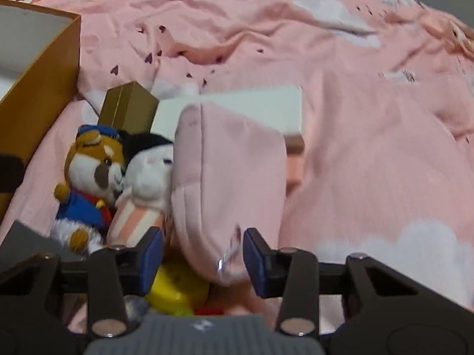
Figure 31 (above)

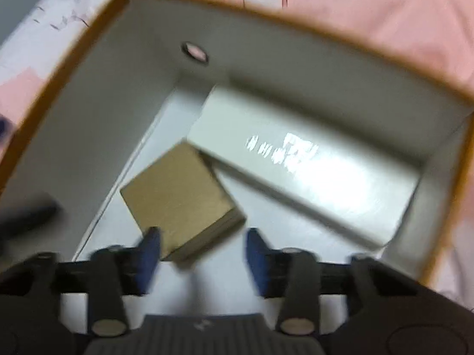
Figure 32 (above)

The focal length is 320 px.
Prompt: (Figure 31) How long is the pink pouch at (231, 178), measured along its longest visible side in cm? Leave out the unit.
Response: 12.2

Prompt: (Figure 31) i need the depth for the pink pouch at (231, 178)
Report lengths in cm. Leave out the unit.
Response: 21.6

